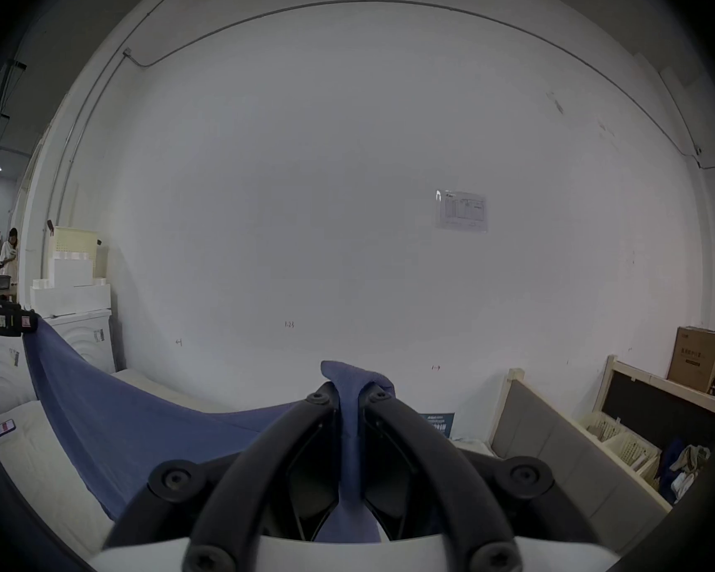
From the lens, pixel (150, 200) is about 990 millimetres away.
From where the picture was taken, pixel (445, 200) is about 862 millimetres away.
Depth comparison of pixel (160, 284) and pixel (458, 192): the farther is pixel (160, 284).
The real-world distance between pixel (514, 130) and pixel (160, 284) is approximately 1986 millimetres.
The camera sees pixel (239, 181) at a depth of 931 millimetres.
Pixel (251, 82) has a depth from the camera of 902 millimetres.
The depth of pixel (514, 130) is 808 millimetres.
